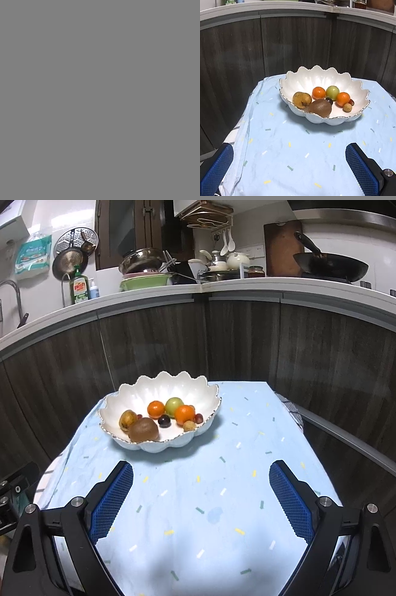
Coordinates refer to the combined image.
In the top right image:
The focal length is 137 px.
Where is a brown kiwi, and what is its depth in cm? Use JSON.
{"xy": [320, 106], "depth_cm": 34.6}
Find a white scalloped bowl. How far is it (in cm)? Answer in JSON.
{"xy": [355, 86], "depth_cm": 43.7}
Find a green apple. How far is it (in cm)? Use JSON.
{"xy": [332, 92], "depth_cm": 42.1}
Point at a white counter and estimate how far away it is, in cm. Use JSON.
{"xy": [268, 6], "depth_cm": 45.7}
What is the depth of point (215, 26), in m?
0.41
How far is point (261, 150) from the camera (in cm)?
29.7
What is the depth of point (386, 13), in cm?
69.4
